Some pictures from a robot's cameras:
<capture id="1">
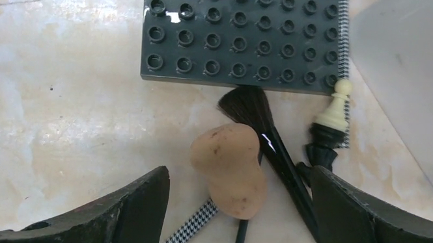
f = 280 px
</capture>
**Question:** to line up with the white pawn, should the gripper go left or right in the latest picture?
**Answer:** Right.

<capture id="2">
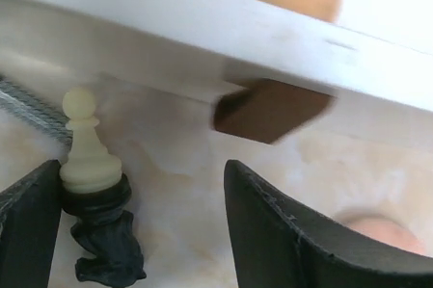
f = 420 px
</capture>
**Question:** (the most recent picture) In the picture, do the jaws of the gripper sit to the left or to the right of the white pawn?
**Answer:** Right.

